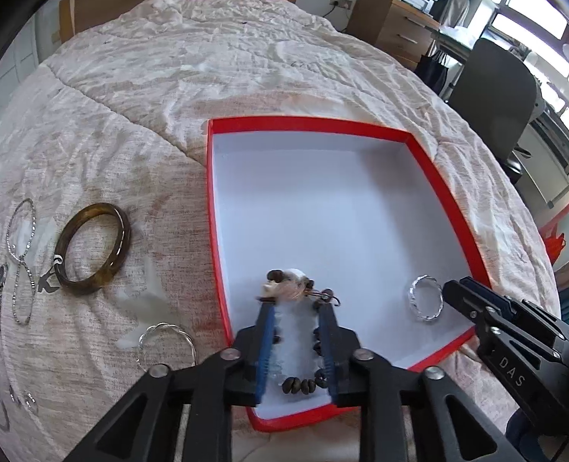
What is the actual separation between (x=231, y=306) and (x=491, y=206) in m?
0.341

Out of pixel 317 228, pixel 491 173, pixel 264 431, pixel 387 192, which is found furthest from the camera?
pixel 491 173

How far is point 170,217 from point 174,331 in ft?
0.260

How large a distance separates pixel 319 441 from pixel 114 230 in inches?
7.82

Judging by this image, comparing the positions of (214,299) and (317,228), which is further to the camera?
(317,228)

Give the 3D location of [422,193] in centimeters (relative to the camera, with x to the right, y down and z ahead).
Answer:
(14.3, -4.2, 21.5)

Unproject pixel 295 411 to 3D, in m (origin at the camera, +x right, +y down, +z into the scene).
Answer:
(0.005, 0.105, 0.108)

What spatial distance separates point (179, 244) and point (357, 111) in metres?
0.261

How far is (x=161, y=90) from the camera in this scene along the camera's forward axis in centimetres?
24.7

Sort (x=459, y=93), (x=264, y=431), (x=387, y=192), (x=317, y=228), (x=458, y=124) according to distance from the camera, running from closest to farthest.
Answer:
(x=264, y=431)
(x=317, y=228)
(x=387, y=192)
(x=458, y=124)
(x=459, y=93)

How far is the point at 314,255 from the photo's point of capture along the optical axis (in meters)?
0.165

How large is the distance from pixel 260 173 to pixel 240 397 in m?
0.170

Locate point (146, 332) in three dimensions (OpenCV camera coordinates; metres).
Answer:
(-0.086, 0.060, 0.116)

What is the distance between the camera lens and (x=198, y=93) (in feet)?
0.806

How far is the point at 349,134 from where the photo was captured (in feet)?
0.695

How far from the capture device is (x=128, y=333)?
0.113m

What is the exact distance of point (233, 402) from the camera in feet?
0.184

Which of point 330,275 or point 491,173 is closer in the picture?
point 330,275

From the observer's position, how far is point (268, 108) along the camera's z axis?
0.245 m

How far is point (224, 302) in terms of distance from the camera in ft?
0.362

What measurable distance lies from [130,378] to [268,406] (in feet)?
0.284

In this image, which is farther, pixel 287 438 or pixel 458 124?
pixel 458 124

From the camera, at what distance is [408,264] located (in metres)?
0.177
